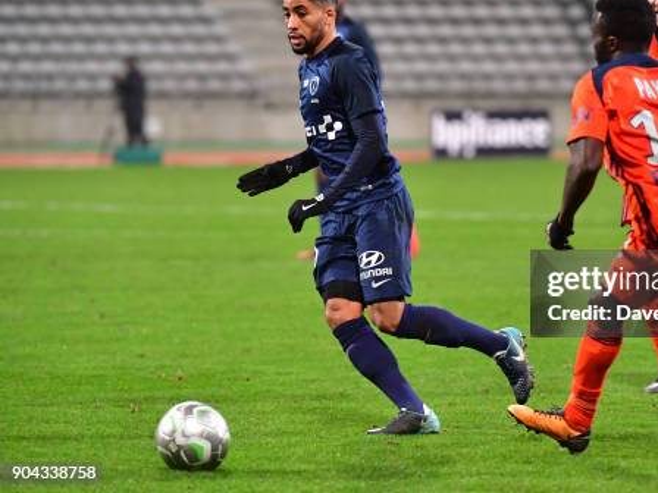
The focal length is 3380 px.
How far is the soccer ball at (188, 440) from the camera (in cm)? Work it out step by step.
Edge pixels: (154, 435), (231, 435)
True size ≈ 29.4 cm
Apparent size = 231 - 154 = 77 px
Distance from the camera = focal length * true size / apparent size = 3380 * 29.4 / 77 = 1290.5 cm
